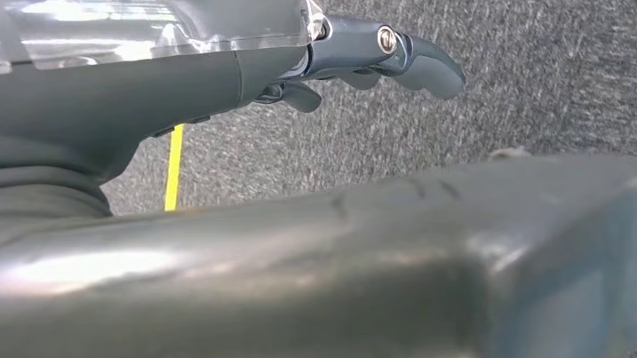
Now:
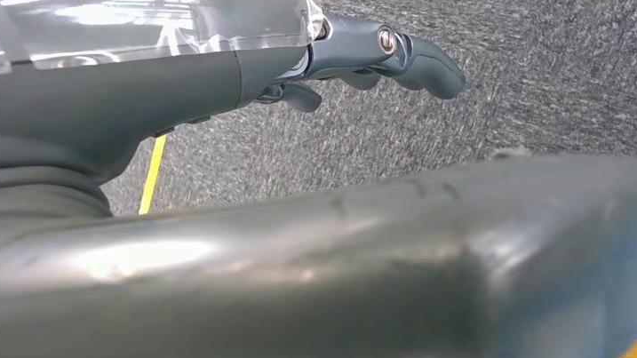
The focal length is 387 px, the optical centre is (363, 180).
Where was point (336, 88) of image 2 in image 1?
hidden
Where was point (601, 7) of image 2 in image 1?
out of view
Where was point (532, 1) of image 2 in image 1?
out of view
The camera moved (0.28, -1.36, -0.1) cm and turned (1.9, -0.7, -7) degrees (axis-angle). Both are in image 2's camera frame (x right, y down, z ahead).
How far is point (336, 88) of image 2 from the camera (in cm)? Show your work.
Same point in image 1: hidden, so can't triangulate
Depth by eye ≈ 53.4 cm
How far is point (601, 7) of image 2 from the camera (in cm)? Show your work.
Same point in image 1: out of view, so can't triangulate
Depth by eye ≈ 38.6 cm
